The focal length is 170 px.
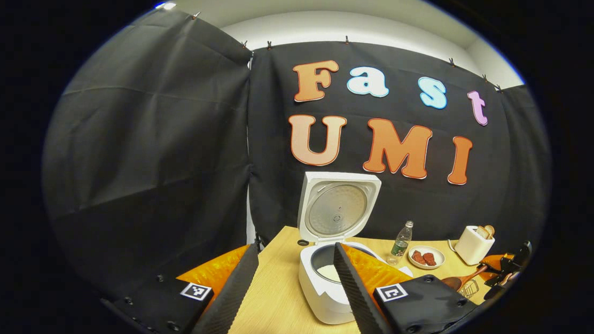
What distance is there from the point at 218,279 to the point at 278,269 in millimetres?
560

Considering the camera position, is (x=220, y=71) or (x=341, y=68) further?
(x=341, y=68)

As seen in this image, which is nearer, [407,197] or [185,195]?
[185,195]

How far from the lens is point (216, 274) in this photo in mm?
82

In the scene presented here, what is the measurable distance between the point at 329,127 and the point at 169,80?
0.82 meters

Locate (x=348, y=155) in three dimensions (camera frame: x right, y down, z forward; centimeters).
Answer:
(26.6, -7.2, 86.3)

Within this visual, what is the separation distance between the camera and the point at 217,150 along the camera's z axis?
0.80 m

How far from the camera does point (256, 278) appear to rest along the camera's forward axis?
1.484ft

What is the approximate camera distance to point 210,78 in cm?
68.1

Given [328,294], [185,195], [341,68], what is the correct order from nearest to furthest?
[328,294]
[185,195]
[341,68]

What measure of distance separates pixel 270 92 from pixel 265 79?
0.400 ft

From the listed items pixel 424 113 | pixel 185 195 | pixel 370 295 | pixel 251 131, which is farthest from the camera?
pixel 251 131

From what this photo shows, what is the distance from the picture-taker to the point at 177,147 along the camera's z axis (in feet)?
1.87

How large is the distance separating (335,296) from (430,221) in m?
0.87

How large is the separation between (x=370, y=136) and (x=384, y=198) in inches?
14.95

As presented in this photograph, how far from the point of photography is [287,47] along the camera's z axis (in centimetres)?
89.7

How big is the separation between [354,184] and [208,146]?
0.67m

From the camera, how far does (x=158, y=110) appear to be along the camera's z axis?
0.46 meters

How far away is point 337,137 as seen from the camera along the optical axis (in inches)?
34.25

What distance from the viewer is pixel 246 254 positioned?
0.379 ft

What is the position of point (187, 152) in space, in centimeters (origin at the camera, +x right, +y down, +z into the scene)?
(-46.7, -7.7, 62.3)

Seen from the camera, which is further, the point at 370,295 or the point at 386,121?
the point at 386,121

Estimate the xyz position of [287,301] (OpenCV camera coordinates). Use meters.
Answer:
(-0.028, 0.442, 0.350)
